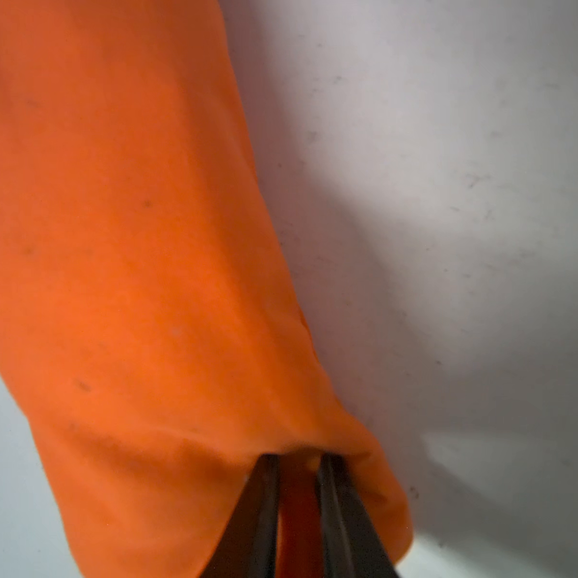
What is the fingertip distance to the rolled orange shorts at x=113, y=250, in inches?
3

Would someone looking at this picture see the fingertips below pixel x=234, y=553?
no

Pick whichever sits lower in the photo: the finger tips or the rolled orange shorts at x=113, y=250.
the finger tips

